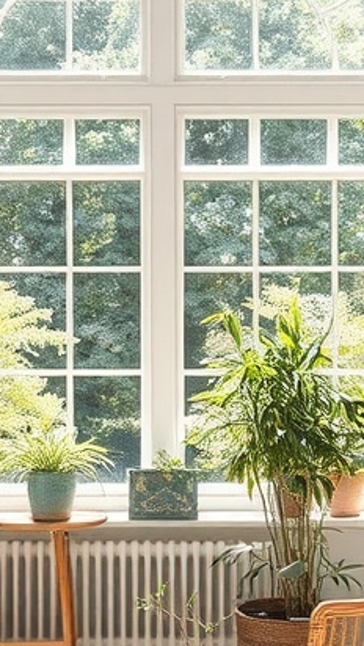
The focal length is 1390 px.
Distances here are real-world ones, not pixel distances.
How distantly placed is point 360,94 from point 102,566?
2.67 metres

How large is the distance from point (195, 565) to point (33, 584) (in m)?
0.82

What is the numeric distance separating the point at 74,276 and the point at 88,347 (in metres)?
0.36

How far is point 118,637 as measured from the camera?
22.0ft

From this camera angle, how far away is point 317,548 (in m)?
6.43

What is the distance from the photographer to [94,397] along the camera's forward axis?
7.02 meters

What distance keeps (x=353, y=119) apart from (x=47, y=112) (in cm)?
154

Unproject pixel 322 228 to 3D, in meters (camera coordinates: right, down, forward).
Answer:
(0.71, -0.48, 7.07)

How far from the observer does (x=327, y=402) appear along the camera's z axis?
20.3 ft

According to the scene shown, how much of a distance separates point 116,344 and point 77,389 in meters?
0.30

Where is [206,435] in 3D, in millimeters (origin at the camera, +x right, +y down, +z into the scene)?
(112, 520, 6420)

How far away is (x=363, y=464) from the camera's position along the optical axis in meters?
6.68

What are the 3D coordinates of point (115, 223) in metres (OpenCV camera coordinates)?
(-0.34, -0.50, 7.07)

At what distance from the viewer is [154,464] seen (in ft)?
22.7

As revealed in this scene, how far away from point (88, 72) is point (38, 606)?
2653mm

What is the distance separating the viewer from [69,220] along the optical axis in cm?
706

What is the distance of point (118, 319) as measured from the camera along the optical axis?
7.05m

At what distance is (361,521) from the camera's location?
665cm
